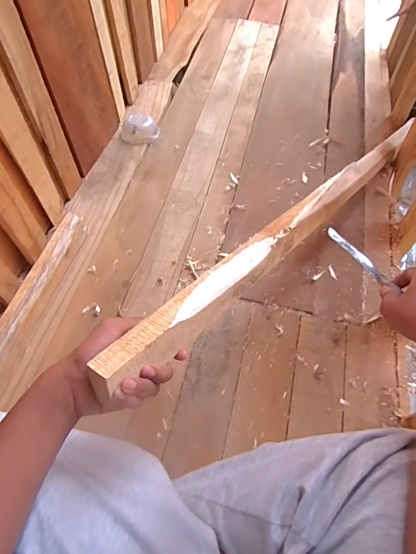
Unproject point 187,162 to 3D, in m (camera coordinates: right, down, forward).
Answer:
(-0.049, -0.283, 0.891)

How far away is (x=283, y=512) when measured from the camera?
0.404 meters

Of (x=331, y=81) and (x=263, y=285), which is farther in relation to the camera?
(x=331, y=81)

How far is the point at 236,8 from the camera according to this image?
4.216ft

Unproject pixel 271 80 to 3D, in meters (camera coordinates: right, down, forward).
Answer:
(0.188, -0.580, 1.056)

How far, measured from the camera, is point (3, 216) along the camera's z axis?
0.623m

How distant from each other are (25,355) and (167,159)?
0.532 m

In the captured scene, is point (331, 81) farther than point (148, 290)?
Yes

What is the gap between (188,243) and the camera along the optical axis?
769mm

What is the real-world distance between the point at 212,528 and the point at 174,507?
1.90 inches

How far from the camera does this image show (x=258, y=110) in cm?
99.0

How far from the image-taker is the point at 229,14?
1268 millimetres

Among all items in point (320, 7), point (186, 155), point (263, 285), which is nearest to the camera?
point (263, 285)

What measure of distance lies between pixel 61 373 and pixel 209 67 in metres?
1.031

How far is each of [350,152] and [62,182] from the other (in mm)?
681

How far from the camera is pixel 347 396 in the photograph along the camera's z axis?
61.7cm

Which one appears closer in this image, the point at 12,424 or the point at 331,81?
the point at 12,424

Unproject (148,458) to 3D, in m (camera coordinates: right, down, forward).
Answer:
(-0.080, 0.243, 0.514)

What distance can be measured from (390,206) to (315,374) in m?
0.428

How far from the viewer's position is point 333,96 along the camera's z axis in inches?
39.55

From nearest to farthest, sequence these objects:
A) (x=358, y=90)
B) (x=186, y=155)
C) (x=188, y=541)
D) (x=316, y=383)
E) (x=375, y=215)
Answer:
(x=188, y=541), (x=316, y=383), (x=375, y=215), (x=186, y=155), (x=358, y=90)

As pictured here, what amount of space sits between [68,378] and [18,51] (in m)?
0.527

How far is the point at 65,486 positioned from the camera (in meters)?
0.409
